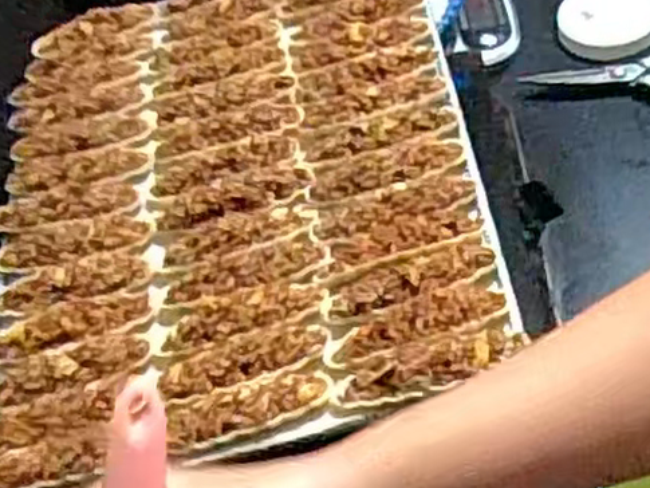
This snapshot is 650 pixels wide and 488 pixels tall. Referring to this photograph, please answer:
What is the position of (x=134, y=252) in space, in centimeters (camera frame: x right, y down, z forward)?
(-12.3, 0.6, 64.1)

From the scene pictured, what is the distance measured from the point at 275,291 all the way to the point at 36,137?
272 millimetres

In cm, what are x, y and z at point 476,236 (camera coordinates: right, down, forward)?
(9.0, -0.5, 56.7)

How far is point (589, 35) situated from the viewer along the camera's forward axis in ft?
2.740

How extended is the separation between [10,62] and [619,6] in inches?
26.46

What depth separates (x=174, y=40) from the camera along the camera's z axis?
31.05 inches

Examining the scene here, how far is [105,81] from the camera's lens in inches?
30.31

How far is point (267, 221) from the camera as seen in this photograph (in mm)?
618

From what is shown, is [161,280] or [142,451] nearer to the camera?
[142,451]

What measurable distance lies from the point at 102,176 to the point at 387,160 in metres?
0.206

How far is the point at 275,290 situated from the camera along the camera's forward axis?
1.877 ft

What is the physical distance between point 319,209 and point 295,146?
0.213 feet

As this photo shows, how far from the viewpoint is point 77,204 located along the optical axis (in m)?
0.671

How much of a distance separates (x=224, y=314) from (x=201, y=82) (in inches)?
8.98

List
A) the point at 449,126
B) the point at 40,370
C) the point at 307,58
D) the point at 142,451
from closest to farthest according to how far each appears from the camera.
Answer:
1. the point at 142,451
2. the point at 40,370
3. the point at 449,126
4. the point at 307,58

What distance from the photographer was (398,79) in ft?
2.225

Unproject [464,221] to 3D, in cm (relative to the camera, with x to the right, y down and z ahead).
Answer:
(8.4, -1.3, 57.6)

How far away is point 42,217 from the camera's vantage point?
0.672 metres

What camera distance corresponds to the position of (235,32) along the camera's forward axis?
76.3 cm

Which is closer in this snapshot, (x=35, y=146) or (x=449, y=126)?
(x=449, y=126)

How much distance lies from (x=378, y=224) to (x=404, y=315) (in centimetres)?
8.1

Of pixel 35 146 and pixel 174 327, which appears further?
pixel 35 146

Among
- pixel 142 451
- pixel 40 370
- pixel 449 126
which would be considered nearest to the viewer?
pixel 142 451
